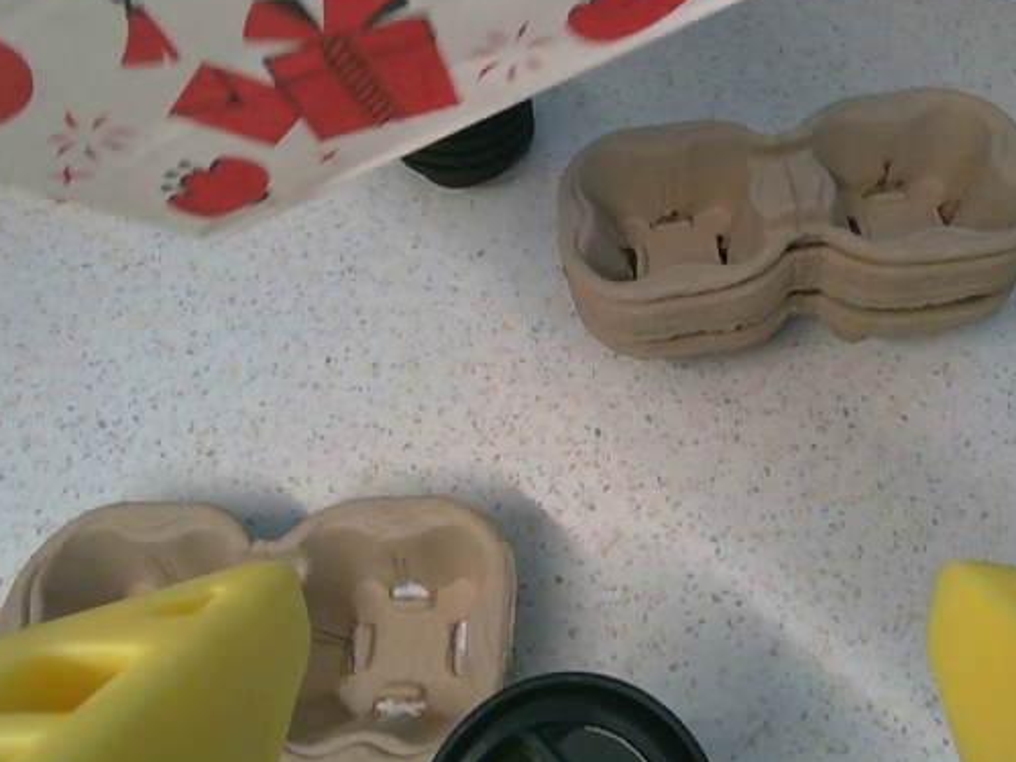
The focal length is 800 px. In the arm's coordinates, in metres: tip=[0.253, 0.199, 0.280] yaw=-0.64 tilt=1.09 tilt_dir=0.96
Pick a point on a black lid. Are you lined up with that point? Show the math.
Black lid: pixel (571, 742)
Where the gripper would land if lowered vertically: (645, 759)
Gap right in the picture ≈ -0.021 m
Gap up in the picture ≈ 0.004 m
Picture right, in the arm's axes = (cos(yaw), sin(yaw)) = (cos(-0.64), sin(-0.64)) = (0.802, -0.597)
Picture up, in the arm's axes = (-sin(yaw), cos(yaw)) = (0.597, 0.802)
Move = gap right × picture right + gap up × picture up = -0.021 × (0.802, -0.597) + 0.004 × (0.597, 0.802) = (-0.014, 0.016) m
New position = tip + move = (0.253, 0.199) + (-0.014, 0.016) = (0.239, 0.215) m
Length of the move = √((-0.014)² + 0.016²) = 0.021 m
Lined up (within 0.02 m)? 0.021 ≥ 0.02, so no
